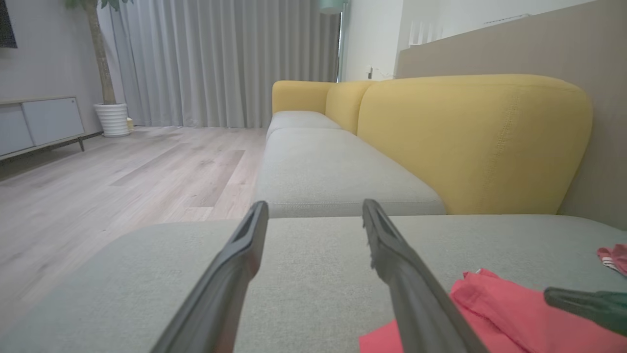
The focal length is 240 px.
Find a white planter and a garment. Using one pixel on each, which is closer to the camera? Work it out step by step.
White planter: at (111, 113), depth ≈ 270.1 cm
Garment: at (517, 324), depth ≈ 20.8 cm
Compare the depths: 20.8 < 270.1
Answer: garment
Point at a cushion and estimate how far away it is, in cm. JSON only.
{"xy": [323, 170], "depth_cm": 77.1}
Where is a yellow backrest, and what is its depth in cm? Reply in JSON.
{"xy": [486, 133], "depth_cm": 61.2}
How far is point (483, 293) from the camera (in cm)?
22.8
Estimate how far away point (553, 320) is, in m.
0.203
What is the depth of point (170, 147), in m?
2.425
